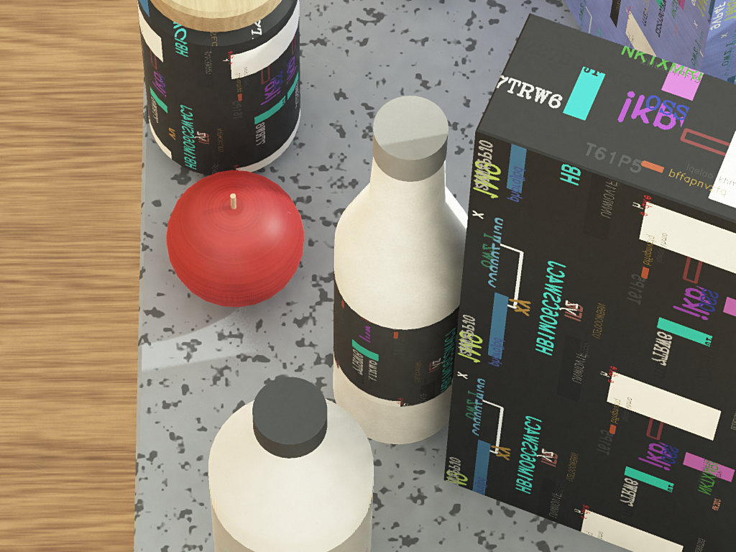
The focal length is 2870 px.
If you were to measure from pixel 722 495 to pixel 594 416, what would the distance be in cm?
6.7

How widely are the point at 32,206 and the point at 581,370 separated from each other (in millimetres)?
1243

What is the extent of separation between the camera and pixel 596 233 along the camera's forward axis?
1.077 meters

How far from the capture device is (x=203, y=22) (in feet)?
4.189

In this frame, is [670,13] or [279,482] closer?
[279,482]

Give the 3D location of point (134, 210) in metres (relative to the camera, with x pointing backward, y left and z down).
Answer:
(-2.359, 0.192, -0.054)

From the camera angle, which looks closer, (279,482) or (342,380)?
(279,482)

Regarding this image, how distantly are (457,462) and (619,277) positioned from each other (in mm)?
223

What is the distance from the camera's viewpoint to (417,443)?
1.328 m

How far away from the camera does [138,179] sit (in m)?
2.373

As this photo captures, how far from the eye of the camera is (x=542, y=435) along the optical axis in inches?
48.78

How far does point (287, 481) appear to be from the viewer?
1.157 metres

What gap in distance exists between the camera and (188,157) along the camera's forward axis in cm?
138.0

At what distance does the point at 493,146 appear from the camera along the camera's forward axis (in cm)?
105.3

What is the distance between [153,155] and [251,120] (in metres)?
0.073

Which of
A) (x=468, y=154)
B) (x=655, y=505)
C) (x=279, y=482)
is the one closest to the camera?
(x=279, y=482)

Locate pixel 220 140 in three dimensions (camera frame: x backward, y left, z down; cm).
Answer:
(-135.9, 7.0, -6.4)

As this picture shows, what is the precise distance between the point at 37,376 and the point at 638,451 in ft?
3.721

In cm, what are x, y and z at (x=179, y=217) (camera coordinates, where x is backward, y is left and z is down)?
(-132.7, 8.7, -2.7)

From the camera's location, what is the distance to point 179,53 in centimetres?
130.0

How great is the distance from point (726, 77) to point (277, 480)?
1.006ft

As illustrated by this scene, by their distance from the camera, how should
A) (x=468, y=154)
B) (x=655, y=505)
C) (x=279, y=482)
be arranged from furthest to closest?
(x=468, y=154) → (x=655, y=505) → (x=279, y=482)

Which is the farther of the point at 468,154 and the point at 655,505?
the point at 468,154
